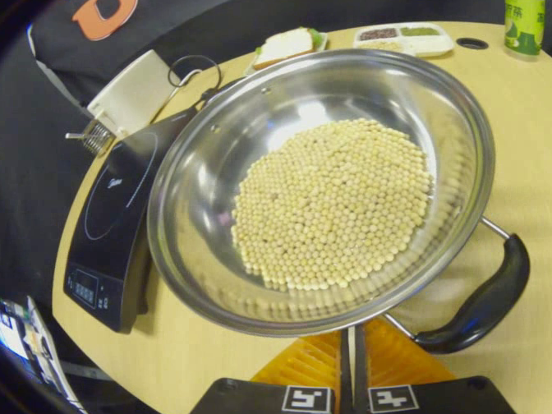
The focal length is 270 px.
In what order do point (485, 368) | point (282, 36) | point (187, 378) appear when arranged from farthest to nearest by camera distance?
point (282, 36) → point (187, 378) → point (485, 368)

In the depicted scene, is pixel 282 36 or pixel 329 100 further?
pixel 282 36

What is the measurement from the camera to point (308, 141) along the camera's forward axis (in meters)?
0.225

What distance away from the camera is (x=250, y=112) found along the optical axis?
24.1 centimetres

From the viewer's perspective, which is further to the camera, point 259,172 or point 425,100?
point 259,172

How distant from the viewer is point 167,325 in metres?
0.268

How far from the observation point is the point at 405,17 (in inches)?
17.60

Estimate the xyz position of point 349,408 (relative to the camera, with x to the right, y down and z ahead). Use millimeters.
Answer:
(17, 71, 57)

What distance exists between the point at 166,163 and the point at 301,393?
0.219 metres

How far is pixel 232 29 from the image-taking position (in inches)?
22.74

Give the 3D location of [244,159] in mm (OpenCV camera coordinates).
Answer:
(-31, -50, 248)

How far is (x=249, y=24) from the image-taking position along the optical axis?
0.559 m

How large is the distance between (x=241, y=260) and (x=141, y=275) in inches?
6.82

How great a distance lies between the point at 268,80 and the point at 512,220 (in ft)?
0.840

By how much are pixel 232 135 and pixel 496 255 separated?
10.06 inches

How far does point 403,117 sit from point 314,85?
90 mm

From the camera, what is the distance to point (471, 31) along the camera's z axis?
0.285 m

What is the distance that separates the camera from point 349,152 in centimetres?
20.0

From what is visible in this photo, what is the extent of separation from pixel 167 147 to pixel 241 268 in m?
0.242

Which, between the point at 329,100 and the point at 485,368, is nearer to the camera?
the point at 485,368

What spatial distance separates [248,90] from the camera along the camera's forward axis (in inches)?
9.12

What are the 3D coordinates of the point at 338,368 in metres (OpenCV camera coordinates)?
(0.019, 0.071, 0.082)

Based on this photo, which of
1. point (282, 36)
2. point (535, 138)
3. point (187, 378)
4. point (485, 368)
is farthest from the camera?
point (282, 36)
